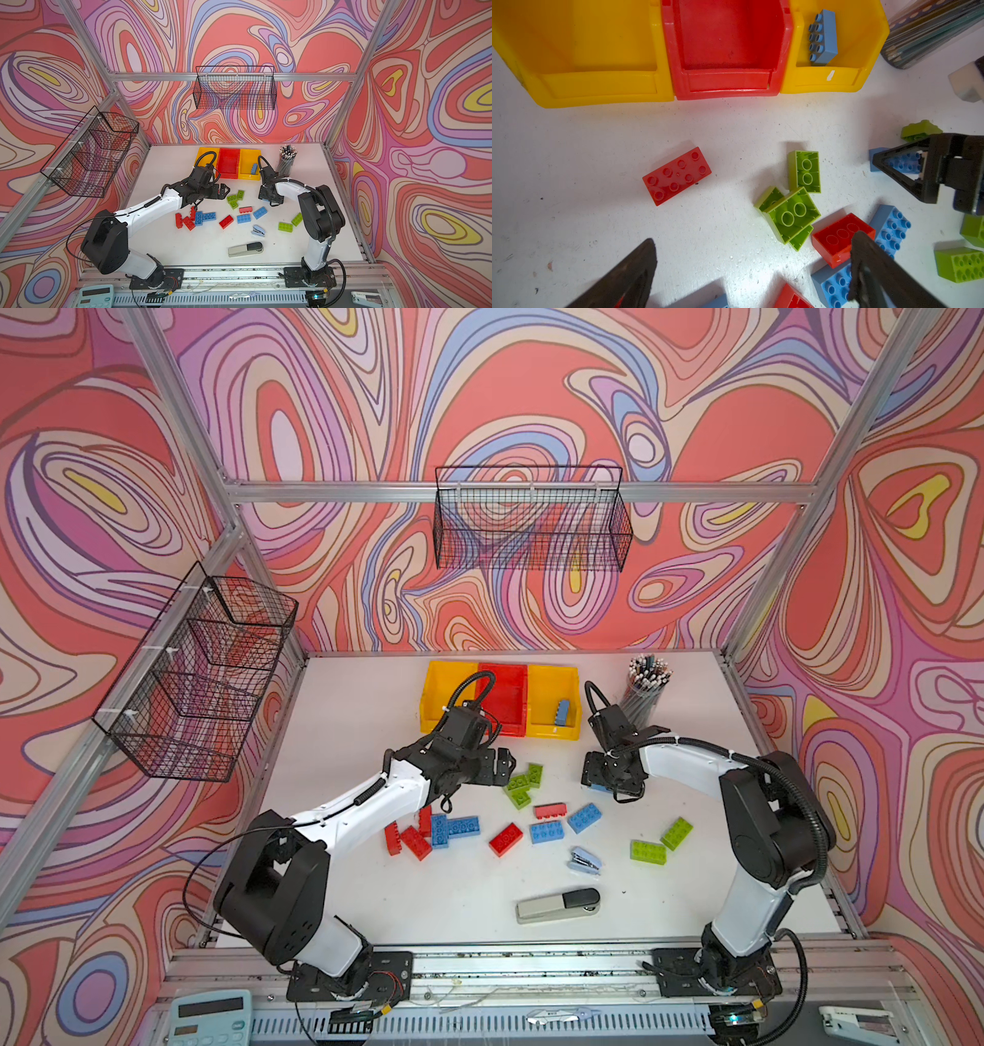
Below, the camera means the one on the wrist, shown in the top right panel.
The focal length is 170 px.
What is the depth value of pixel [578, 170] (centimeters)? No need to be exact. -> 18
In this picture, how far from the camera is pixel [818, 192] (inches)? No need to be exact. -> 8
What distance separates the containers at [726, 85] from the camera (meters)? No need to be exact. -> 0.19
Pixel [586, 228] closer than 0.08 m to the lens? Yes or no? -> no
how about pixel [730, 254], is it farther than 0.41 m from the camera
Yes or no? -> no
